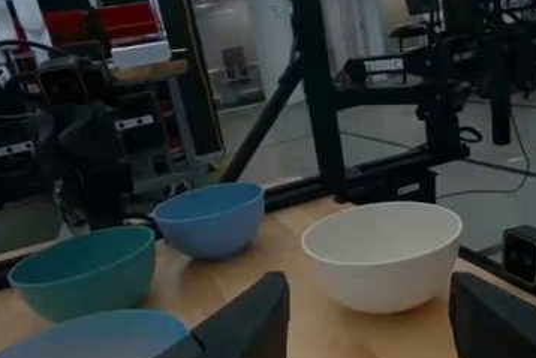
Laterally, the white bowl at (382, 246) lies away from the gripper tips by 4.5 cm to the right.
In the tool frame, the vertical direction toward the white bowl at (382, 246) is down.
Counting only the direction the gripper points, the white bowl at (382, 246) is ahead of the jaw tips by 39.3 cm.
